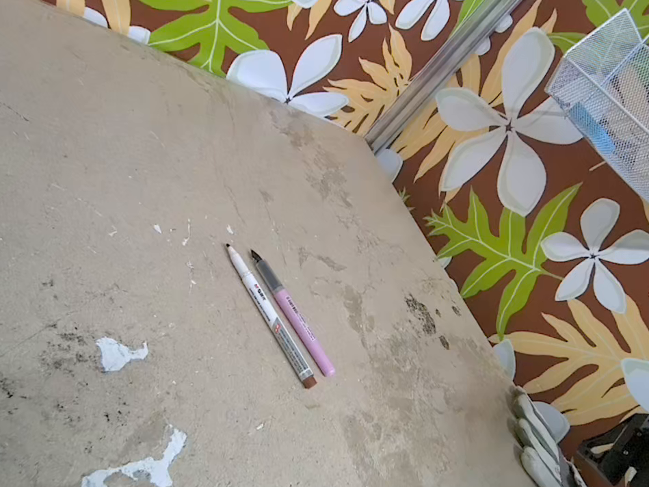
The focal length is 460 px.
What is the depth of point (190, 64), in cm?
51.9
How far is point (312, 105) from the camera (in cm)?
73.1
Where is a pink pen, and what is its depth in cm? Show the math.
Pixel: (262, 267)
Opposite edges: (252, 250), (331, 375)
Span in the image = √((331 - 252)² + (375 - 250)²) = 148 px
True span ≈ 12.2 cm
Depth = focal length × true span / span in the image = 460 × 12.2 / 148 = 37.9 cm
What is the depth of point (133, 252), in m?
0.32
